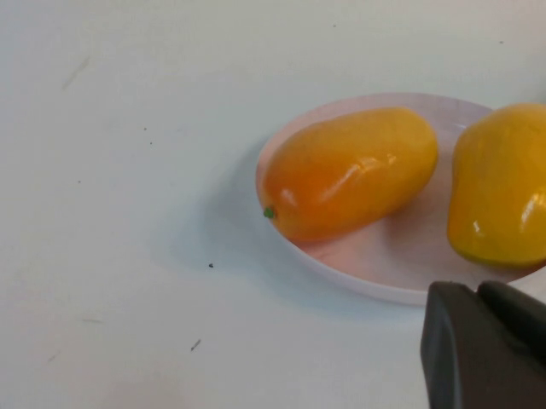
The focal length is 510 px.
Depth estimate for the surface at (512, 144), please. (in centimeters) The camera is 25.5 cm from the surface at (512, 144).
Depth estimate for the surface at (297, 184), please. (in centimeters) The camera is 25.7 cm from the surface at (297, 184).
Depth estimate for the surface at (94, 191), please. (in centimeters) The camera is 35.3 cm from the surface at (94, 191).
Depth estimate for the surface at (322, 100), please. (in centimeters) The camera is 41.2 cm from the surface at (322, 100).
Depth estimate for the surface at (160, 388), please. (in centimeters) The camera is 24.2 cm from the surface at (160, 388).
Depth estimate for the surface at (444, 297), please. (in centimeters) The camera is 10.2 cm from the surface at (444, 297).
